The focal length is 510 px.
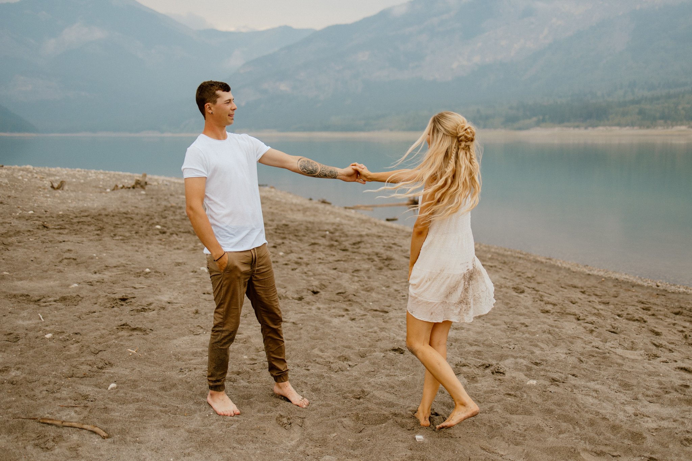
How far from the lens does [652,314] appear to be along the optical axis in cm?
693

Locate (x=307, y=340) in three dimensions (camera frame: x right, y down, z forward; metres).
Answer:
(-0.40, 1.14, 5.23)

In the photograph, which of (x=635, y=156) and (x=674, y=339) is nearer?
(x=674, y=339)

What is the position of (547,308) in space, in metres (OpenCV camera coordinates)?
(2.67, 1.04, 6.72)

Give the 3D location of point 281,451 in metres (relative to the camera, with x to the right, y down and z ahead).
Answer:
(-0.40, 1.40, 3.19)

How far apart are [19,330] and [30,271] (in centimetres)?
184

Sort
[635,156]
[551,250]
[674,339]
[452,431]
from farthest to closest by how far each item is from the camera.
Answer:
[635,156] → [551,250] → [674,339] → [452,431]

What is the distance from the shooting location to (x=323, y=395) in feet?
13.3

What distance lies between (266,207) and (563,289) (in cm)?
749

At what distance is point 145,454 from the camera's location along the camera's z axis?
304 centimetres

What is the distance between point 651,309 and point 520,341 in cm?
301

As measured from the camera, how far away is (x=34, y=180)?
1128 cm

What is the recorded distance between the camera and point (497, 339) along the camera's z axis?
5.51 meters

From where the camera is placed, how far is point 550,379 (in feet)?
14.7

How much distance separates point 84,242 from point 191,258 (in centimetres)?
159

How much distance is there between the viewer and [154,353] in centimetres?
455

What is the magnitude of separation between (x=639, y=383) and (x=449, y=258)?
2.63 metres

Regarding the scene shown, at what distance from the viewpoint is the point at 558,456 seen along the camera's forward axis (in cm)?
323

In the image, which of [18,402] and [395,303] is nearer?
[18,402]

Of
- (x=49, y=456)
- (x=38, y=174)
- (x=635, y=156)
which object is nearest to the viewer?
(x=49, y=456)

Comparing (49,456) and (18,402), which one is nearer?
(49,456)

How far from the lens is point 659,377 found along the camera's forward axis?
15.2ft

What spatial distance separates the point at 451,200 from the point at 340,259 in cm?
531
